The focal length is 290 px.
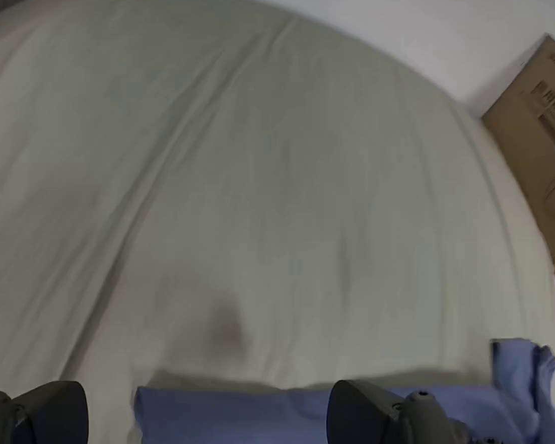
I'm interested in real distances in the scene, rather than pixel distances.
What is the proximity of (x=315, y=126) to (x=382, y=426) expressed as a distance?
27.8cm

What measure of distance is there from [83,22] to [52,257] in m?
0.392

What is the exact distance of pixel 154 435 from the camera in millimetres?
100

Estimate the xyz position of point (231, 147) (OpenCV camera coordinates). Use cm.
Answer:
(-3.5, -6.2, 22.9)

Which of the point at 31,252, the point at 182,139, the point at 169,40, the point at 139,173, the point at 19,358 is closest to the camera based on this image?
the point at 19,358

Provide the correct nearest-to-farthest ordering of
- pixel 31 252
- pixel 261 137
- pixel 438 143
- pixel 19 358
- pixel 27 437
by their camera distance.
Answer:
1. pixel 27 437
2. pixel 19 358
3. pixel 31 252
4. pixel 261 137
5. pixel 438 143

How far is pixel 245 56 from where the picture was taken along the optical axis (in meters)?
0.344

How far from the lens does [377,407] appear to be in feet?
0.239

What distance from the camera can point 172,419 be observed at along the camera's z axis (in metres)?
0.108

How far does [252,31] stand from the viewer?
16.33 inches

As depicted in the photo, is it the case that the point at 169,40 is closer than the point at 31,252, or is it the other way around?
the point at 31,252

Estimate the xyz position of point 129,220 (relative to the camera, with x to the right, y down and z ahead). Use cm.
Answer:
(-8.9, -0.2, 15.9)

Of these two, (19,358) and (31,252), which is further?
(31,252)

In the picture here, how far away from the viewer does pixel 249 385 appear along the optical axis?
0.136m

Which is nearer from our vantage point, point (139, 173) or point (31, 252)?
point (31, 252)

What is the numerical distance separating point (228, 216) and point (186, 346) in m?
0.089

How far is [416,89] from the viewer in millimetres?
591

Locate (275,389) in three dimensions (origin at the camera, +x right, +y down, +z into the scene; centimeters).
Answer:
(0.3, 9.1, 14.0)

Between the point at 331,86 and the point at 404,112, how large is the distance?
0.154m

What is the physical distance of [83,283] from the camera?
0.418 ft

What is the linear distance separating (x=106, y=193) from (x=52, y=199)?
38mm

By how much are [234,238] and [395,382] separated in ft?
0.498

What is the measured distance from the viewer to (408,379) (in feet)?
0.587
